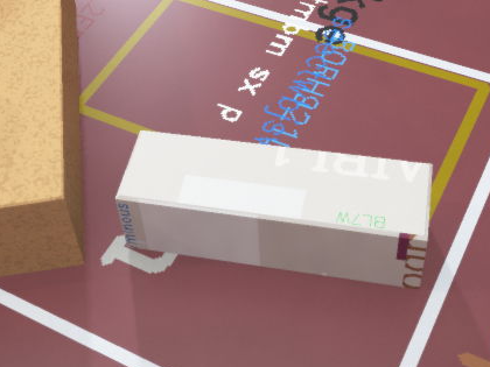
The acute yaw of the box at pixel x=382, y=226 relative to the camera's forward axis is 76 degrees.
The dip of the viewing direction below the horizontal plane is 51 degrees.
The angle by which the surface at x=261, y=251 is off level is 90 degrees.
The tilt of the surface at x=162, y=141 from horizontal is 0 degrees.
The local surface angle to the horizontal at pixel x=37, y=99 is 0 degrees.
